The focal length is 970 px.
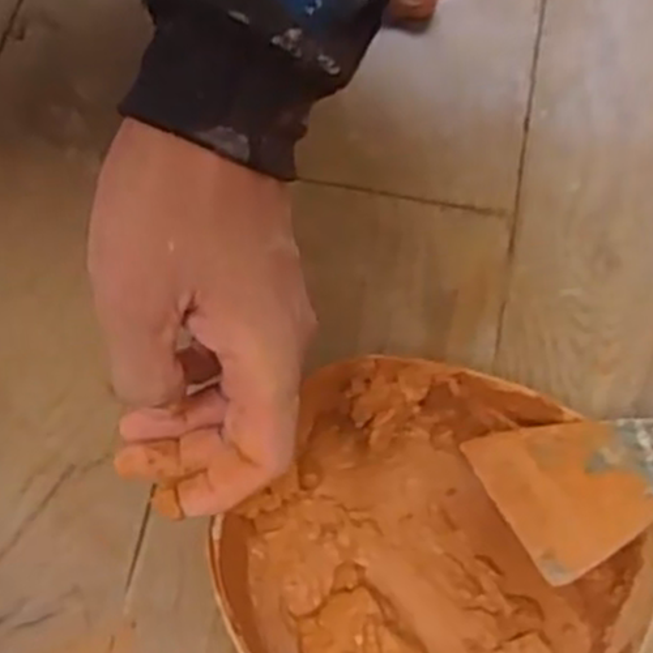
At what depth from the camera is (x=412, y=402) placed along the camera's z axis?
1.438 ft

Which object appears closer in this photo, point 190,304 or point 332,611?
point 190,304

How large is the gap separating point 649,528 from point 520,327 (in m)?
0.13

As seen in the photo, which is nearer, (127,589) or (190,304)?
(190,304)

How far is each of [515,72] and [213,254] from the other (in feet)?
1.11

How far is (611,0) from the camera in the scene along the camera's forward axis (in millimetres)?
609

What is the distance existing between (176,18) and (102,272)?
7.8cm

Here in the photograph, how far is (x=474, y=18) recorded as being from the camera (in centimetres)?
59.0

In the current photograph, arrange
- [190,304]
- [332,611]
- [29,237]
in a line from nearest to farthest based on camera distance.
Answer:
1. [190,304]
2. [332,611]
3. [29,237]

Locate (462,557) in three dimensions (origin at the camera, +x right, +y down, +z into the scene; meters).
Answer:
(0.063, 0.106, 0.437)

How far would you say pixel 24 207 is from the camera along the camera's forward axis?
1.715 ft

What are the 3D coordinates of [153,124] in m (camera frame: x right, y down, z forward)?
(-0.052, -0.060, 0.299)

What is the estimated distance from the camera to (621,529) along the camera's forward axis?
39.3 centimetres

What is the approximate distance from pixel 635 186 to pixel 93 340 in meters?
0.30

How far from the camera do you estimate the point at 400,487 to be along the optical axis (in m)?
0.45

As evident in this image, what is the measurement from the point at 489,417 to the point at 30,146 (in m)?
0.29

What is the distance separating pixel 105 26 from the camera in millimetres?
584

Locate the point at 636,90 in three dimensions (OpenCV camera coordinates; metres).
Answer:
(0.180, -0.135, 0.579)

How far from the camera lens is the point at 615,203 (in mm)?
540

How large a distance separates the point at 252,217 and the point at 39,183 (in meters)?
0.26

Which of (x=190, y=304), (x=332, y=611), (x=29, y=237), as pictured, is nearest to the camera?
(x=190, y=304)

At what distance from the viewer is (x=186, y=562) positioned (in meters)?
0.43
